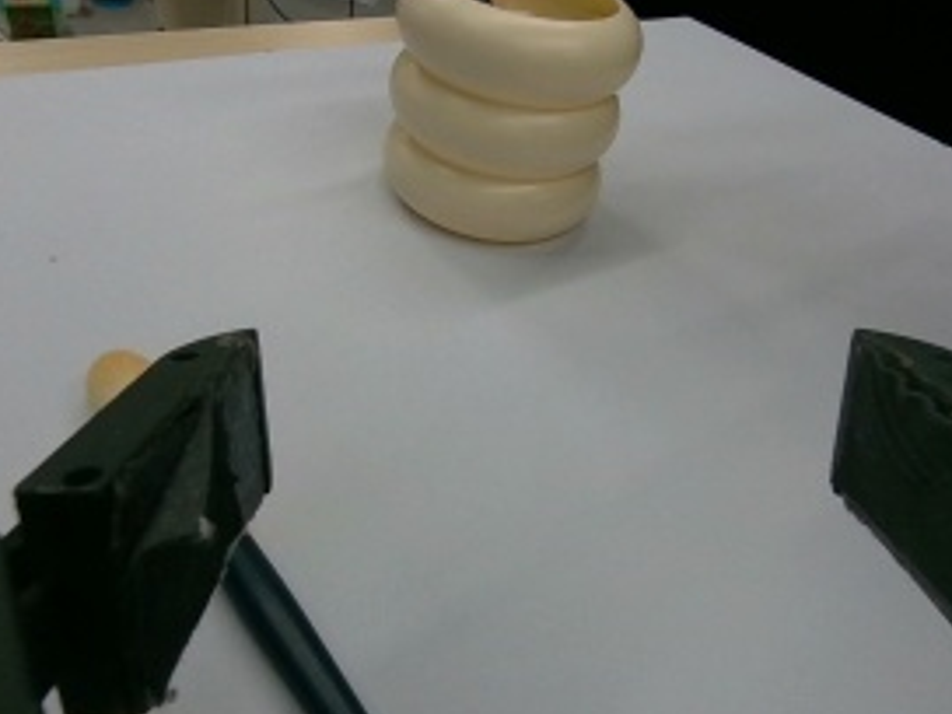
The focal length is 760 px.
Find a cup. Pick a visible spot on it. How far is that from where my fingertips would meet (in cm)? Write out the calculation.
Where the fingertips would meet: pixel (558, 369), depth ≈ 11.4 cm
Cup: pixel (512, 71), depth ≈ 28.4 cm
Forward = object depth − fingertip depth = 28.4 − 11.4 = 17.0 cm
Right of the fingertips ≈ -0.2 cm
Down from the fingertips ≈ -10.0 cm
Total distance = √(forward² + right² + down²) = √(17.0² + (-0.2)² + (-10.0)²) = 19.7 cm
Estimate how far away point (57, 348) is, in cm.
25.0
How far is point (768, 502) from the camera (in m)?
0.255
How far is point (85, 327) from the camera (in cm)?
26.0
